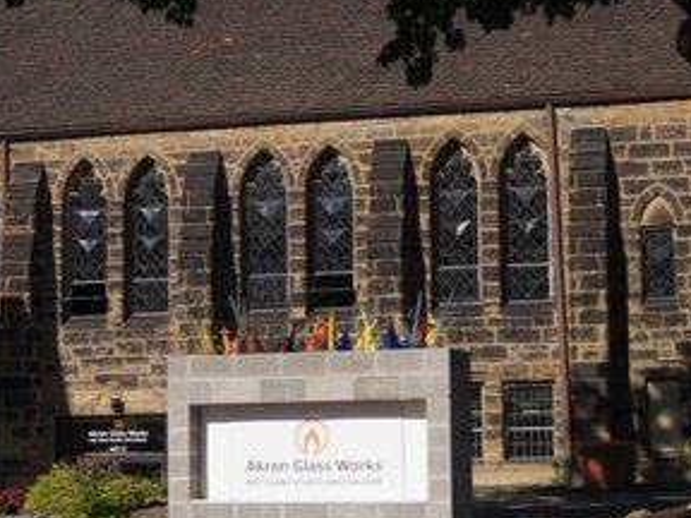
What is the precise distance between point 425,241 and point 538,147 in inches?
99.7

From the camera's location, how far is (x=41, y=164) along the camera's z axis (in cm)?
3328

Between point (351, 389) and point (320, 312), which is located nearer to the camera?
point (351, 389)

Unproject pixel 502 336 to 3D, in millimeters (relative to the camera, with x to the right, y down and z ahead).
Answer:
(2684, 1334, 31140)

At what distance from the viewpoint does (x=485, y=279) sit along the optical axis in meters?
31.4

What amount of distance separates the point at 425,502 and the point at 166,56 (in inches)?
790

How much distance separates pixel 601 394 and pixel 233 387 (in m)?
15.1

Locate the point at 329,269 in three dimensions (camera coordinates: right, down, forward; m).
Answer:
(-0.28, 0.19, 32.36)

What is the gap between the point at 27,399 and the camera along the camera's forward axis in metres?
33.0

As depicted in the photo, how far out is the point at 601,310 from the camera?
30.5 metres

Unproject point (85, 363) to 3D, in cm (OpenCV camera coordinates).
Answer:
(-475, 191, 3295)

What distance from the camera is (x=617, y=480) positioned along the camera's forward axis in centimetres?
2883

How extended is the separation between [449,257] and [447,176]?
1.44m

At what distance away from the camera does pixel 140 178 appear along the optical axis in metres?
33.3

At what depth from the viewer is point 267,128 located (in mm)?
32327

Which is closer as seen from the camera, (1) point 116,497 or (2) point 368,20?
(1) point 116,497

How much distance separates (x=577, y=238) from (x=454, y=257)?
2328 millimetres

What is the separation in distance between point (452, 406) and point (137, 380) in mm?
17795

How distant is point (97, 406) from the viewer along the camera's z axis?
32771 mm

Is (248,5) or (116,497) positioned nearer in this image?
(116,497)

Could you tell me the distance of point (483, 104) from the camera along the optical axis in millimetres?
31258
